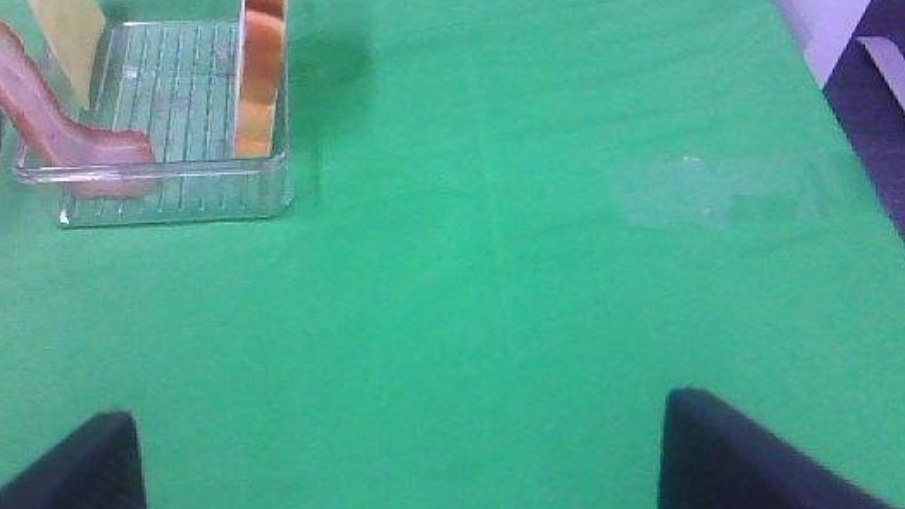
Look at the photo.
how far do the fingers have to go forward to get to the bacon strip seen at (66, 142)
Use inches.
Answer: About 13.3 inches
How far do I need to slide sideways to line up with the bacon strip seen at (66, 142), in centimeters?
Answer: Left: 16.0 centimeters
